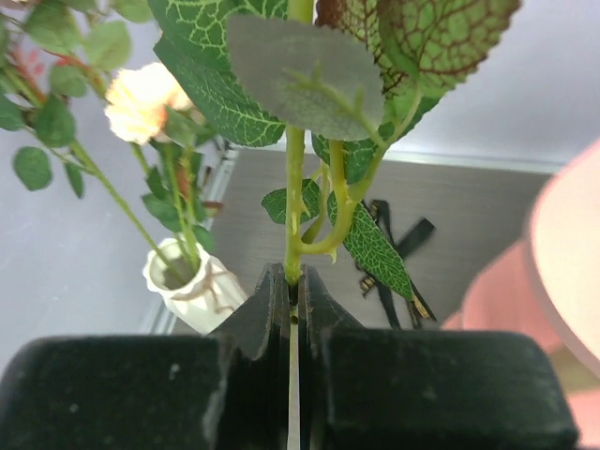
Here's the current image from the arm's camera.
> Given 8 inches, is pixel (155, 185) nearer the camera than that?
no
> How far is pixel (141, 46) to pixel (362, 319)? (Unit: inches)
21 inches
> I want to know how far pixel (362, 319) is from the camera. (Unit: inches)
22 inches
